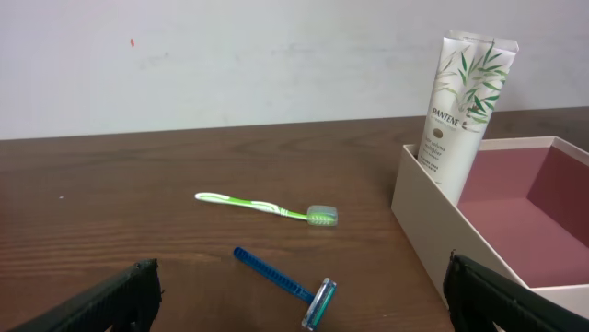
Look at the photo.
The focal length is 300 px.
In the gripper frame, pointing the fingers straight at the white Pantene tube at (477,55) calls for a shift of 15 centimeters to the right and 5 centimeters up.
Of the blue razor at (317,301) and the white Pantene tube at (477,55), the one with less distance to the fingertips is the blue razor.
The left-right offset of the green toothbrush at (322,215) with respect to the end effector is 3 centimeters to the right.
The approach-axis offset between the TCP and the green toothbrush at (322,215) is 22 centimeters.
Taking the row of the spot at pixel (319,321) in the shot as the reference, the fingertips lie above it.
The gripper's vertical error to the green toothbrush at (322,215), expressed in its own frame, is 14 centimeters down.
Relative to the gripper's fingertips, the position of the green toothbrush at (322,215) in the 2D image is higher.
